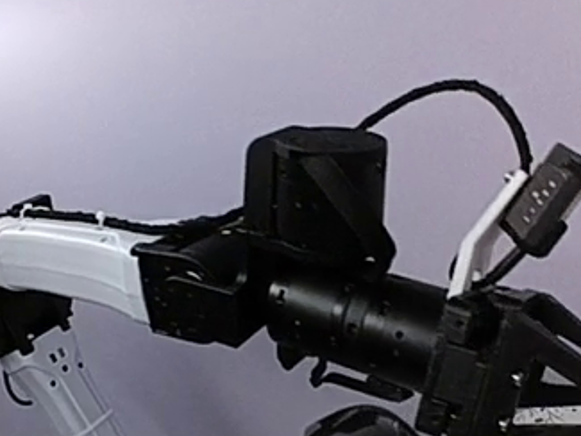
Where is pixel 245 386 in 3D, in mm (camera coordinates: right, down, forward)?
(-58, 215, 757)

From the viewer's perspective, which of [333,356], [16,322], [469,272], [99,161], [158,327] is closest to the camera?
[469,272]

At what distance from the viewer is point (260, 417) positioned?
2.509ft

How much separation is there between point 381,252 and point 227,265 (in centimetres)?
8.8

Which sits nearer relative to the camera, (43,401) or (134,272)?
(134,272)

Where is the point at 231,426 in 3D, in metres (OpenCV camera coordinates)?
(-0.078, 0.271, 0.762)

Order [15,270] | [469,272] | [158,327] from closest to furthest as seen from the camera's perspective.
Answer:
[469,272] → [158,327] → [15,270]

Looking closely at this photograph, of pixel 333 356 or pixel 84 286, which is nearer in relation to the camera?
pixel 333 356

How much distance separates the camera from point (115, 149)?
709mm

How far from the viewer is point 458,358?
0.251m

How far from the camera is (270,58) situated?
2.353 ft

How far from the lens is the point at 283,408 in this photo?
30.15 inches

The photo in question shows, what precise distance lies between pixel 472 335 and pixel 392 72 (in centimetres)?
53.2

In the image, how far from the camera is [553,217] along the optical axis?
268mm

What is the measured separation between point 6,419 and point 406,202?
0.599 metres

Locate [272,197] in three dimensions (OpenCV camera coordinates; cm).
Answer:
(-0.9, -1.0, 31.3)

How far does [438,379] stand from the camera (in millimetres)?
256

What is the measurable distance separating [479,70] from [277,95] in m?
0.261

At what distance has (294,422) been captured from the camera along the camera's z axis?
30.30 inches

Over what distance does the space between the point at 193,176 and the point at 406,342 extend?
48.0cm

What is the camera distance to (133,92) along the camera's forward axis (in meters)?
0.704

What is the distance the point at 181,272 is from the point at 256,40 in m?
0.445

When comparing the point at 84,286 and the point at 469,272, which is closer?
the point at 469,272
